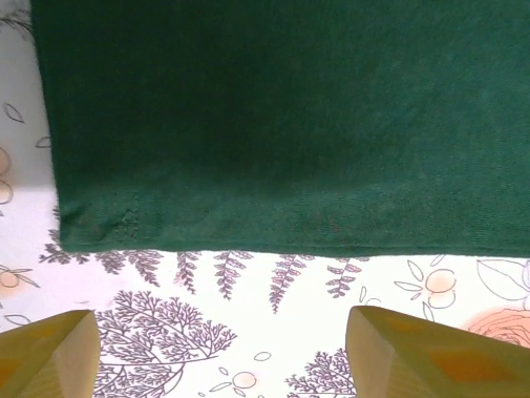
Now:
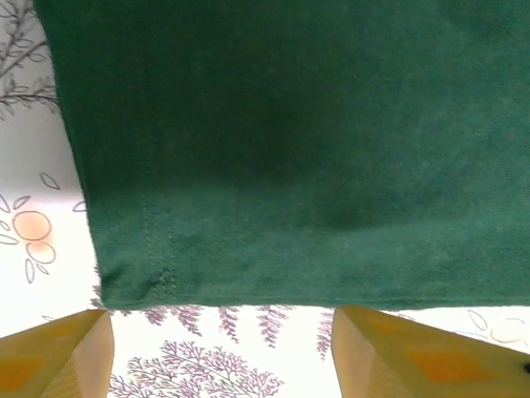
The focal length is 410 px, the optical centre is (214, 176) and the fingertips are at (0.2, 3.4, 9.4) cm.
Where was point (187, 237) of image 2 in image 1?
[152, 177]
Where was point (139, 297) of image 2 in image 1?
[98, 239]
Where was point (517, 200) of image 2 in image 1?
[455, 153]
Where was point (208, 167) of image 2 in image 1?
[179, 104]
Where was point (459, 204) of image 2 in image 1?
[405, 154]
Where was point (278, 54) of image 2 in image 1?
out of view
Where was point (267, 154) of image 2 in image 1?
[237, 94]
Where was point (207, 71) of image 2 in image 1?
[185, 5]
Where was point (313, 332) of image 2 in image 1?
[267, 282]
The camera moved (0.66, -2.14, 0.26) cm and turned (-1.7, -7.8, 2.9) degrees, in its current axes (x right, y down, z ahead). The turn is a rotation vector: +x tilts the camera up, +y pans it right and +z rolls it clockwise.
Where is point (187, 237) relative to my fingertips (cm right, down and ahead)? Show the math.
In image 1: (152, 177)
Lens distortion: small
With the camera's turn undone = (152, 177) rotated by (1.7, 7.8, -2.9) degrees = (208, 167)
Disparity in y = 167 - 237 = -70 px
Pixels from centre = 167 - 176 = -9 px
Depth = (focal length * move down - pixels from centre * move ahead) / disparity = (410 * (-2.14) - (-9) * 0.26) / (-70) = (-877.4 - (-2.34)) / (-70) = -875.06 / (-70) = 12.5 cm
Right of the camera = (x - centre x) * depth / focal length = (187 - 214) * 12.5 / 410 = -0.8 cm
Down from the camera = (y - centre y) * depth / focal length = (237 - 176) * 12.5 / 410 = 1.9 cm
Offset = (right, down, depth) - fingertips = (-0.8, 1.9, 12.5) - (0.2, 3.4, 9.4) = (-1.0, -1.5, 3.1) cm
Between the fingers? no
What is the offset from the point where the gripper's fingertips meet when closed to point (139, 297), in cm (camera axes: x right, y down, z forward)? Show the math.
In image 1: (98, 239)
Lens distortion: small
With the camera's turn undone = (98, 239) rotated by (1.7, 7.8, -2.9) degrees = (160, 229)
Disparity in y = 229 - 297 = -68 px
Pixels from centre = 229 - 176 = 53 px
Depth = (focal length * move down - pixels from centre * move ahead) / disparity = (410 * (-2.14) - 53 * 0.26) / (-68) = (-877.4 - 13.78) / (-68) = -891.18 / (-68) = 13.1 cm
Right of the camera = (x - centre x) * depth / focal length = (139 - 214) * 13.1 / 410 = -2.4 cm
Down from the camera = (y - centre y) * depth / focal length = (297 - 176) * 13.1 / 410 = 3.9 cm
Offset = (right, down, depth) - fingertips = (-2.4, 3.9, 13.1) - (0.2, 3.4, 9.4) = (-2.6, 0.5, 3.7) cm
Between the fingers? no
